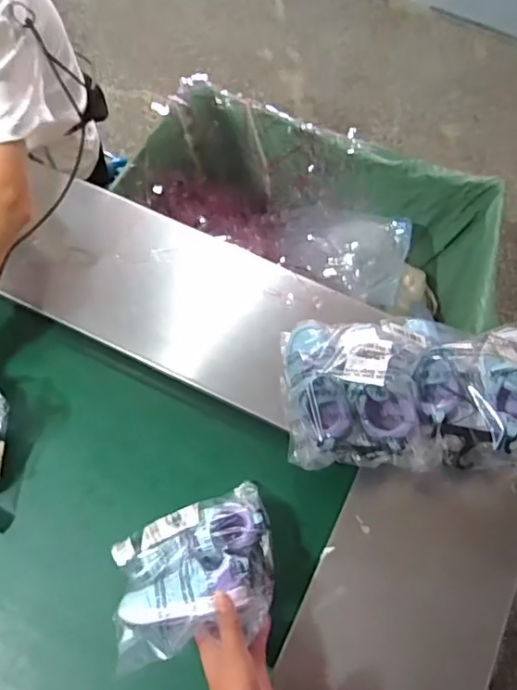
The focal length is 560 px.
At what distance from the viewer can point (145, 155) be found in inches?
46.02

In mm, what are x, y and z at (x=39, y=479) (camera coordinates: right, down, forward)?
(-303, 188, 787)

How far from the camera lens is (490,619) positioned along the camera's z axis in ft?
2.141

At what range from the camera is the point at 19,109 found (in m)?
0.779

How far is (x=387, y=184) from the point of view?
1.211 meters

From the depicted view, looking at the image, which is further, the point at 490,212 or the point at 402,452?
the point at 490,212

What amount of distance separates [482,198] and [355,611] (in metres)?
0.843

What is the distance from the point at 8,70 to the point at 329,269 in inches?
27.87

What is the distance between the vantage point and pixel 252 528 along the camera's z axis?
2.283 ft

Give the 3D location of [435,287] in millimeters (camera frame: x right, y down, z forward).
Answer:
(434, -141, 1370)

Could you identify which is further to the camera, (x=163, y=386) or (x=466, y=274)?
(x=466, y=274)

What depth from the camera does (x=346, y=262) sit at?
4.068 feet

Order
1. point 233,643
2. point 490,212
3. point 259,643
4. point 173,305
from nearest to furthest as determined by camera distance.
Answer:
point 233,643
point 259,643
point 173,305
point 490,212

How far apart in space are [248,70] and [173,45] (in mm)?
292

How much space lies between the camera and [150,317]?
36.64 inches

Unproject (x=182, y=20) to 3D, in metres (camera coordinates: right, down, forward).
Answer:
(-0.284, -1.235, 2.259)

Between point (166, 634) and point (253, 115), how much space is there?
1.015 m

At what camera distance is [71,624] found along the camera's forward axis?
0.716 metres

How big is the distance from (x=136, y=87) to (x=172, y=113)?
1069 mm

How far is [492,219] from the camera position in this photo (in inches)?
42.87

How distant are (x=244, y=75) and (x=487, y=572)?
79.54 inches

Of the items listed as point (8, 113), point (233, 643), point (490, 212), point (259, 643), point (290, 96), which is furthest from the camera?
point (290, 96)

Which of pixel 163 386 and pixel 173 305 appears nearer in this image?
pixel 163 386
